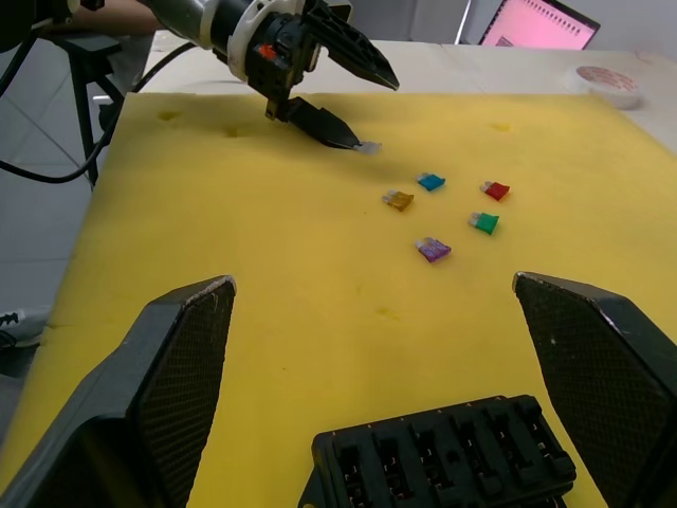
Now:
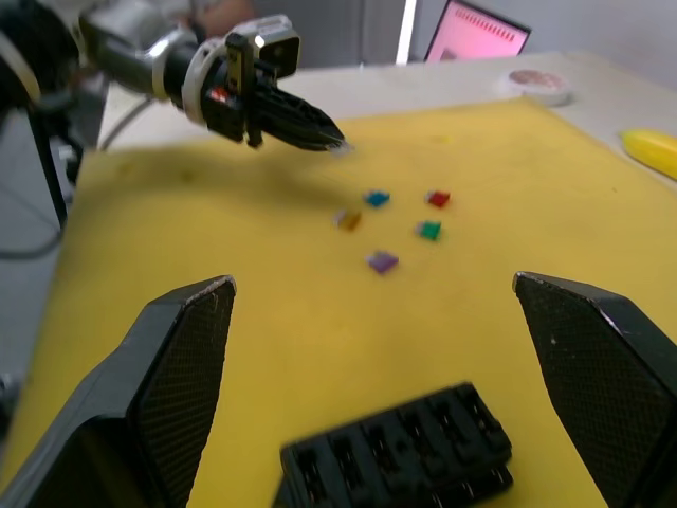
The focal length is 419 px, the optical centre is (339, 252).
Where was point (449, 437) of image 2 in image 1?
[505, 455]
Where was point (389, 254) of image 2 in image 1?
[441, 243]
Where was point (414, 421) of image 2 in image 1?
[469, 432]
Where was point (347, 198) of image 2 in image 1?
[399, 178]
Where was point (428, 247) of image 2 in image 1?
[483, 240]
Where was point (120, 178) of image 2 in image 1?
[162, 125]
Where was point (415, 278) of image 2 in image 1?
[467, 272]
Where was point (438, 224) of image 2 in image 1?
[495, 218]
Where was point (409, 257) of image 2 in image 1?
[463, 249]
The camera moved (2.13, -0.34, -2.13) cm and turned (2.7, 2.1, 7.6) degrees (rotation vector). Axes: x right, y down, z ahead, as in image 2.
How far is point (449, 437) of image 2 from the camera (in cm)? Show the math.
Match in image 1: (505, 455)
Lens distortion: small
Corrected for the turn = (505, 455) rotated by (-2.7, -2.1, -7.6) degrees = (518, 453)
Shift in x = 518 - 449 = 69 px
Pixels from centre = 518 - 339 = 179 px
Depth = (focal length * move right - pixels from centre * move ahead) / shift = (419 * 2.13 - 179 * (-2.13)) / 69 = (892.47 - (-381.27)) / 69 = 1273.74 / 69 = 18.5 cm
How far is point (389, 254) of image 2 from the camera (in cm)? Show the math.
Match in image 1: (441, 243)
Lens distortion: small
Corrected for the turn = (441, 243) rotated by (-2.7, -2.1, -7.6) degrees = (424, 250)
Shift in x = 424 - 389 = 35 px
Pixels from centre = 424 - 339 = 85 px
Depth = (focal length * move right - pixels from centre * move ahead) / shift = (419 * 2.13 - 85 * (-2.13)) / 35 = (892.47 - (-181.05)) / 35 = 1073.52 / 35 = 30.7 cm
